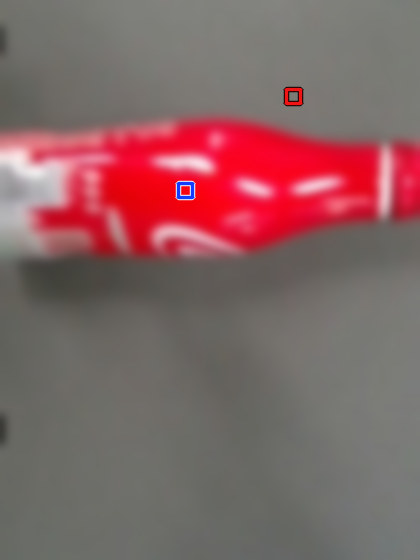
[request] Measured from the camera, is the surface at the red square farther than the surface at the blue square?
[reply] Yes.
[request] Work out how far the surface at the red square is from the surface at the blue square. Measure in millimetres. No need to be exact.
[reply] 79 millimetres.
